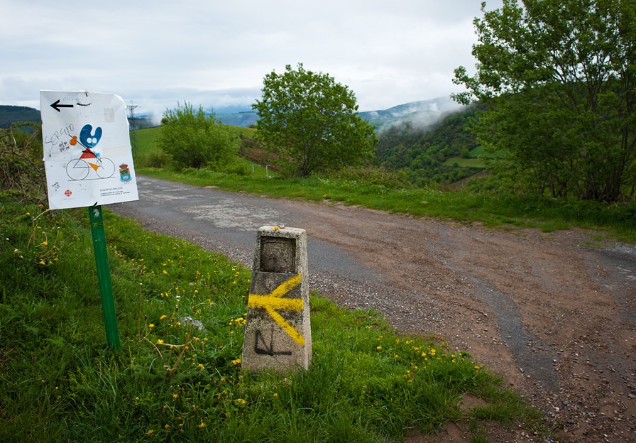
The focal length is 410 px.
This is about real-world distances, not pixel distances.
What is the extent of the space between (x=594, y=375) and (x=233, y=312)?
3307mm

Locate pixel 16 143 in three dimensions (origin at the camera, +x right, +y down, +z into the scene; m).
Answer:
(-4.87, -1.27, 6.38)

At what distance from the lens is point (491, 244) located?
23.9 ft

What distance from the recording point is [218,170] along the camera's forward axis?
27372mm

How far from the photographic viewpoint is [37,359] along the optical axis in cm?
290

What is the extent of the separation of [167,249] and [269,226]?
4.16 m

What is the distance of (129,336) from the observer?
3.39 m

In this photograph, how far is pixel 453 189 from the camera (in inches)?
539

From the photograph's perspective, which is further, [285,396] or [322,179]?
[322,179]

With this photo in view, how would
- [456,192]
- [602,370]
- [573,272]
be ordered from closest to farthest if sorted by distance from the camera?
[602,370] < [573,272] < [456,192]

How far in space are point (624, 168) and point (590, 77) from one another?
198 centimetres

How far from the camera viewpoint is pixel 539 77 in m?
8.50

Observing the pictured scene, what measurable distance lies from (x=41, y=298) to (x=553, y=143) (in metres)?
9.19

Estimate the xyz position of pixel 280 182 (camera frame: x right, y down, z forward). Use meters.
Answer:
(-1.48, -1.50, 15.67)

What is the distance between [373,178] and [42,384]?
13815mm

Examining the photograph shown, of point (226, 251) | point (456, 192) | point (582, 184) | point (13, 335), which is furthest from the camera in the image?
point (456, 192)

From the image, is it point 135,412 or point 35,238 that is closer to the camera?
point 135,412

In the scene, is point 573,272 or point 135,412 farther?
point 573,272

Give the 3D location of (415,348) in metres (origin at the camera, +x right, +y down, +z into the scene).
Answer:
(0.89, 1.16, 3.76)

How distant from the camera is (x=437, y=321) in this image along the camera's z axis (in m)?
4.46

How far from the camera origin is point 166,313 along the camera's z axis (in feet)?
12.8

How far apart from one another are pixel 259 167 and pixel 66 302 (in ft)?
124

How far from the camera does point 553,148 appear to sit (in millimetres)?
8688
